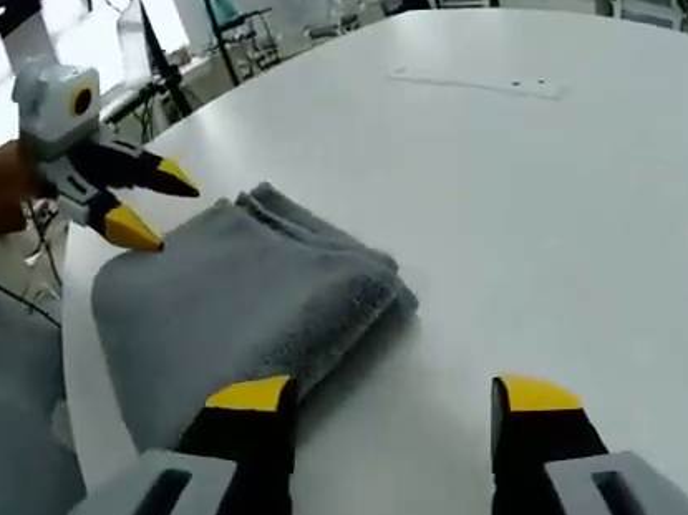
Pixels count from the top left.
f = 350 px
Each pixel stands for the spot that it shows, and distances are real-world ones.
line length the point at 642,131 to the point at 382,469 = 35 centimeters
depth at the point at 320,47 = 86 centimeters
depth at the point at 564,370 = 14 centimeters
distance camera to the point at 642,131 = 23 centimeters
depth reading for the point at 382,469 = 14 centimeters
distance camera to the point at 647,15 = 116 centimeters
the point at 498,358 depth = 16 centimeters
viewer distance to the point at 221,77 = 212 centimeters
